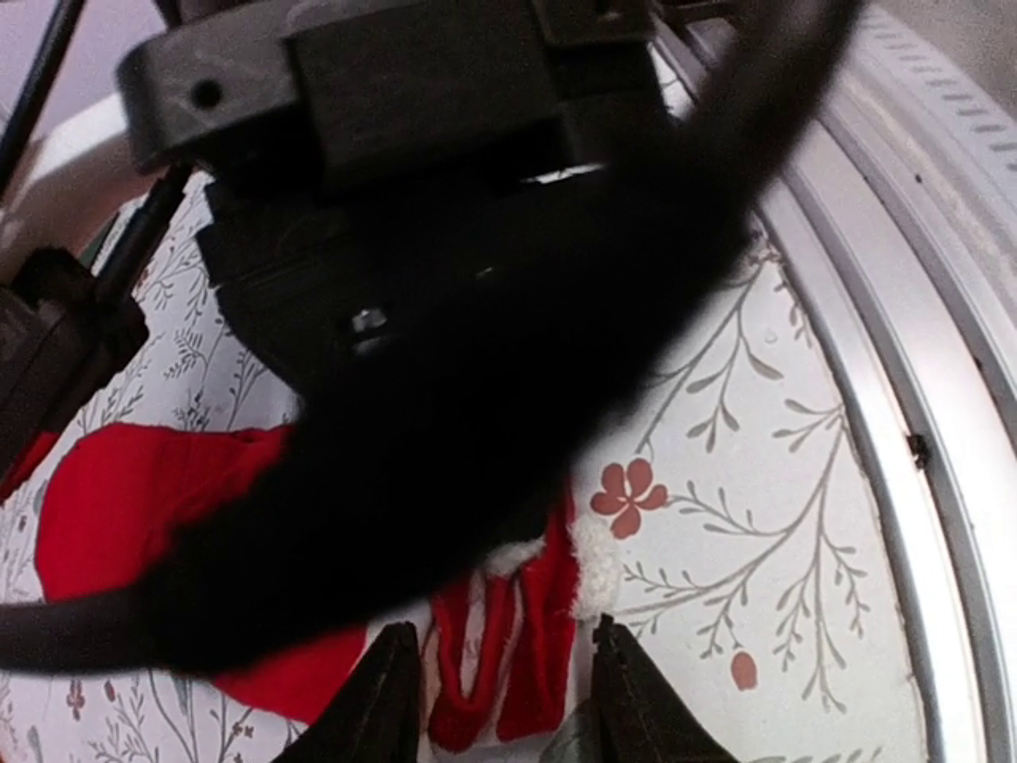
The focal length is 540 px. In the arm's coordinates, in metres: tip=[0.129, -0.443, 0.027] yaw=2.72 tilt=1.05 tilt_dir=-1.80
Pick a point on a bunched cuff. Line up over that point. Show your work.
Bunched cuff: pixel (509, 652)
Spot straight below the gripper: (525, 651)
Gap right in the picture: about -0.004 m
Gap up in the picture: about 0.000 m
Picture right, in the arm's axes = (cos(yaw), sin(yaw)) = (cos(2.72), sin(2.72)) = (-0.912, 0.409)
Picture up, in the arm's axes = (-sin(yaw), cos(yaw)) = (-0.409, -0.912)
Move = gap right * picture right + gap up * picture up = -0.004 * (-0.912, 0.409) + 0.000 * (-0.409, -0.912) = (0.004, -0.002) m
New position = tip + move = (0.129, -0.443) + (0.004, -0.002) = (0.133, -0.445) m
Length of the move = sqrt(0.004^2 + (-0.002)^2) = 0.004 m
Lined up before the move (within 0.02 m)? 0.004 < 0.02, so yes
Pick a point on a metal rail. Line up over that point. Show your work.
Metal rail: pixel (938, 366)
Spot straight below the gripper: (525, 651)
Gap right in the picture: about 0.111 m
Gap up in the picture: about 0.053 m
Picture right, in the arm's axes = (cos(yaw), sin(yaw)) = (cos(2.72), sin(2.72)) = (-0.912, 0.409)
Picture up, in the arm's axes = (-sin(yaw), cos(yaw)) = (-0.409, -0.912)
Move = gap right * picture right + gap up * picture up = 0.111 * (-0.912, 0.409) + 0.053 * (-0.409, -0.912) = (-0.123, -0.003) m
New position = tip + move = (0.129, -0.443) + (-0.123, -0.003) = (0.006, -0.446) m
Length of the move = sqrt((-0.123)^2 + (-0.003)^2) = 0.123 m
Lined up before the move (within 0.02 m)? 0.123 >= 0.02, so no
